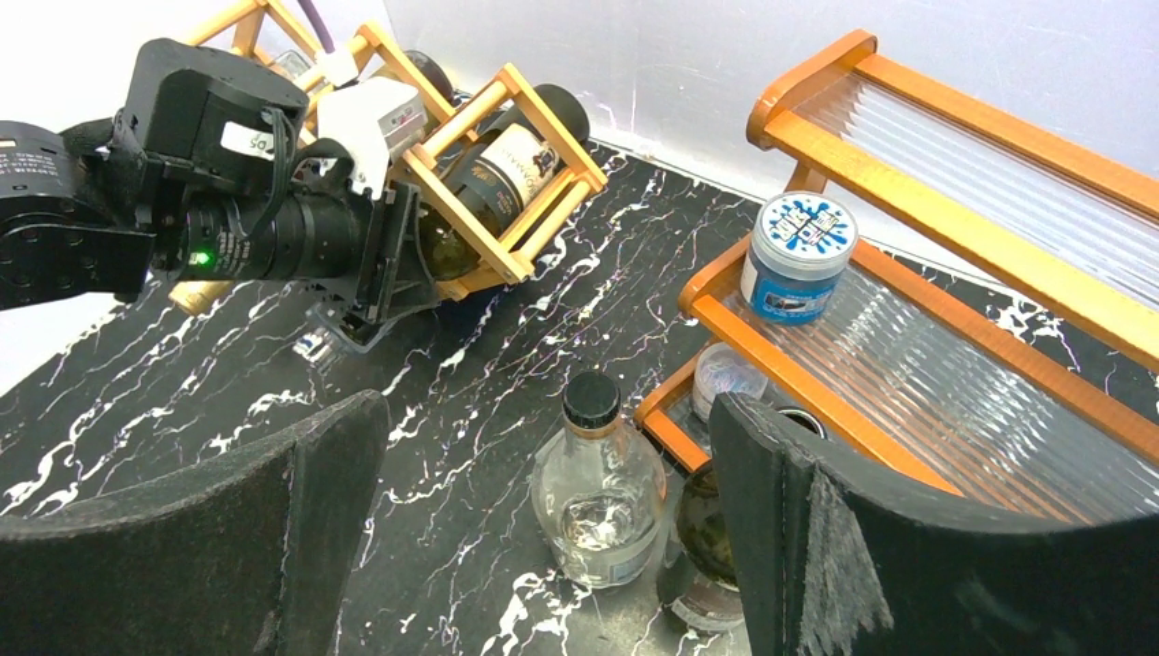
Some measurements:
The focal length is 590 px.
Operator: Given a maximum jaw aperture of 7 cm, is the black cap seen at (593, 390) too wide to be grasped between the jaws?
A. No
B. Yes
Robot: A.
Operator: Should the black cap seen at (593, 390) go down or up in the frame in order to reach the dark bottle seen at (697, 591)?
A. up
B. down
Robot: B.
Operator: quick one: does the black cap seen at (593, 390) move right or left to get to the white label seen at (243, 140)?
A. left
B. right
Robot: A.
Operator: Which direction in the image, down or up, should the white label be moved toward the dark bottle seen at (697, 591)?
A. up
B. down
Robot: B.
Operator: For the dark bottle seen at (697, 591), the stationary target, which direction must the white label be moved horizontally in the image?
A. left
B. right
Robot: B.
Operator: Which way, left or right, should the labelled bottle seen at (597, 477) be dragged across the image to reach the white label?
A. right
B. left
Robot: B.
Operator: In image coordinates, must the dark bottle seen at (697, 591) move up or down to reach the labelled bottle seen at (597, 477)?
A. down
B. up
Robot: B.
